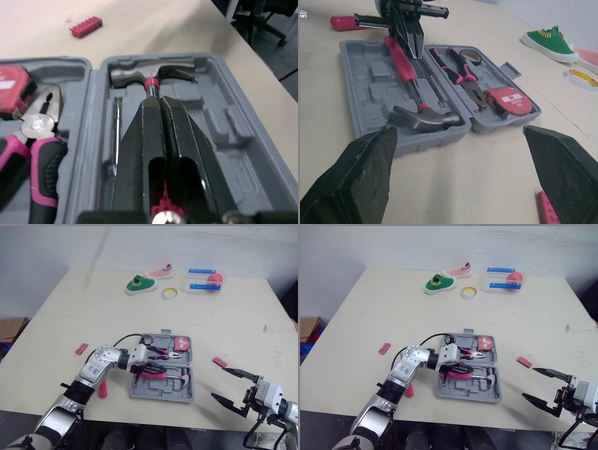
Depth to the hammer near <151, 74>, please. In cm, please.
16.4 centimeters
How far off is point <186, 145> from point <116, 148>? In cm, please.
7.5 centimeters
What is the distance between the camera and point <62, 130>? In cm, please.
12.8 centimeters
